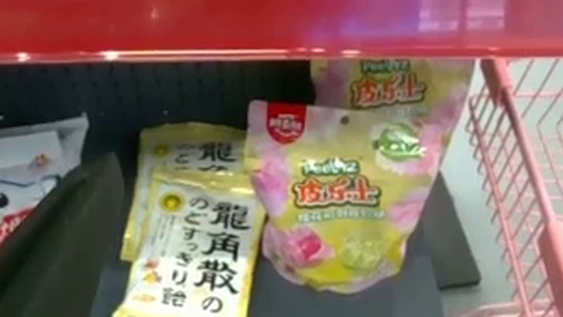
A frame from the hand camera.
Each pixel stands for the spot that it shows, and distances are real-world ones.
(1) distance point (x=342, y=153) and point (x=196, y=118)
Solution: ~29.1cm
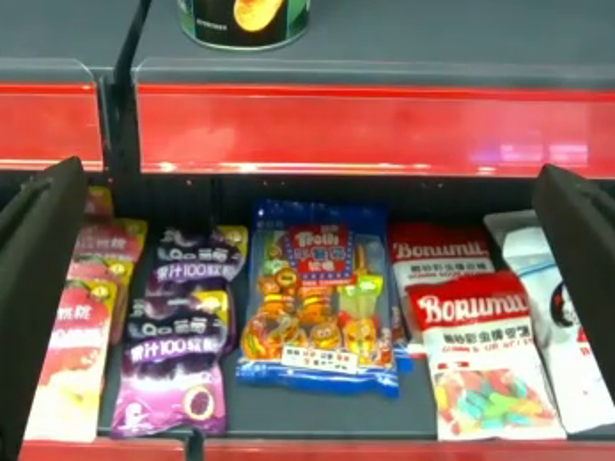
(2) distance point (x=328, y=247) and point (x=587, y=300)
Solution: ~53.8cm
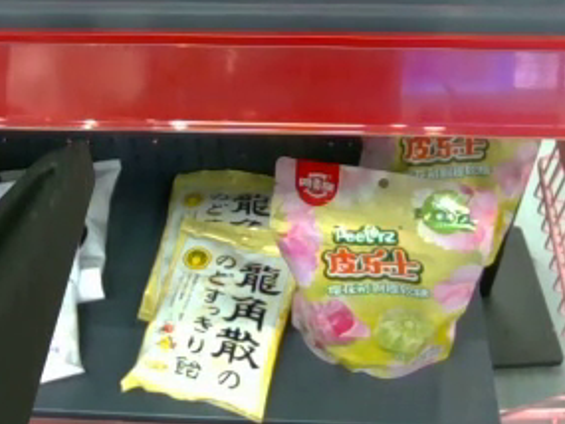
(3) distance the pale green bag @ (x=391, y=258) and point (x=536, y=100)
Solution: ~26.6cm
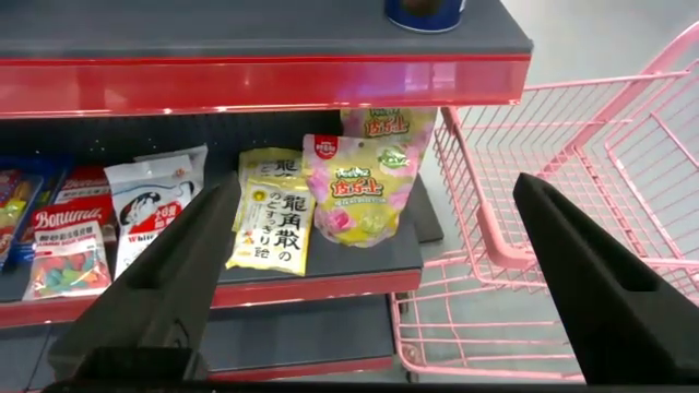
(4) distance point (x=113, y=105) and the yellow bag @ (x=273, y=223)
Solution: ~38.8cm
